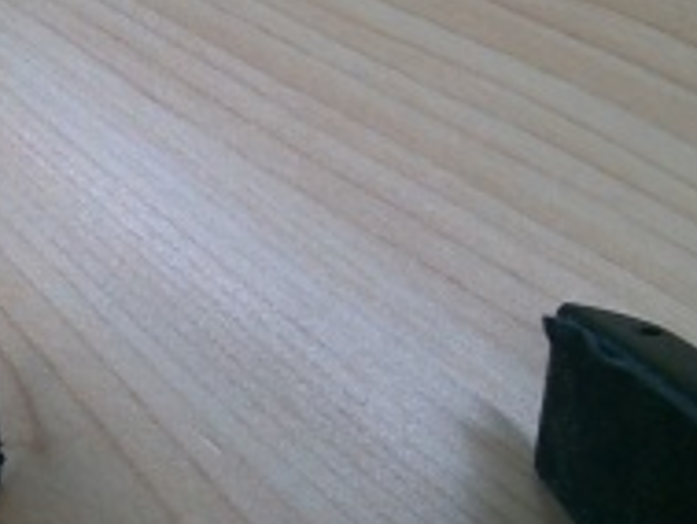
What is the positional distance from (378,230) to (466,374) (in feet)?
0.086

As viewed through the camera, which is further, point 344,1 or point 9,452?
point 344,1

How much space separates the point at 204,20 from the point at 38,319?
68 mm

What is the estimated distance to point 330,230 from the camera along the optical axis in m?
0.126

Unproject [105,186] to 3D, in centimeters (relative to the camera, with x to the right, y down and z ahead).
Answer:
(-3.9, -1.2, 12.5)

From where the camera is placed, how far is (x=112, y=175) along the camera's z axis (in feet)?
0.414

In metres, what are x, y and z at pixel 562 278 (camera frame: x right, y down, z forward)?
(0.031, 0.003, 0.127)

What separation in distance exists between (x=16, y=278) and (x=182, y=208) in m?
0.028

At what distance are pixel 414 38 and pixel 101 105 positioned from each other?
0.190 feet

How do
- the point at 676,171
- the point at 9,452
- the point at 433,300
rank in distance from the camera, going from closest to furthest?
the point at 9,452, the point at 433,300, the point at 676,171

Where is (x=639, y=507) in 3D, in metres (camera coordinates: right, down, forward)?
(0.026, 0.022, 0.078)

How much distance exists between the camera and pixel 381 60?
0.485ft

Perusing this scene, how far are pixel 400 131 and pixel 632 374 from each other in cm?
7.1

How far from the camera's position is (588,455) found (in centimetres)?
8.5

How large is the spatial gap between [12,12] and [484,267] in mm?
97

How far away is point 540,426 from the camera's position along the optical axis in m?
0.107

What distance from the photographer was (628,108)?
149 mm

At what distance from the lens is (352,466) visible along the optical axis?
106 mm

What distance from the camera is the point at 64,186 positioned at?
0.124 m

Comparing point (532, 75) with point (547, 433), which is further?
point (532, 75)

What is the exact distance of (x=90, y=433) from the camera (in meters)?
0.103

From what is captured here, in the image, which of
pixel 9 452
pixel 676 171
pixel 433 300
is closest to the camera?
pixel 9 452

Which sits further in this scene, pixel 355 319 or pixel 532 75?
pixel 532 75
